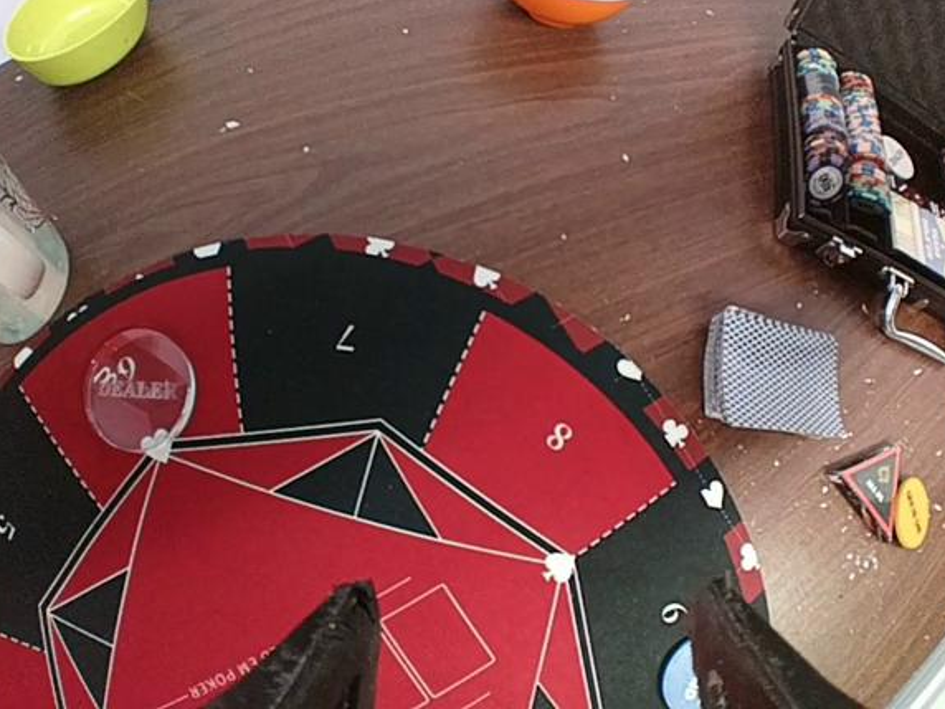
In the wrist camera image, does the cards need to be moved right or left to be at the dealer button?
[A] left [B] right
A
hey, quick one: which side does the shiny metal handle need to scoot toward to be centred horizontally in the picture?
[A] right [B] left
B
The shiny metal handle is fixed. To meet it, should the dealer button go farther from the camera or closer to the camera? Select one of those two.
[A] farther [B] closer
A
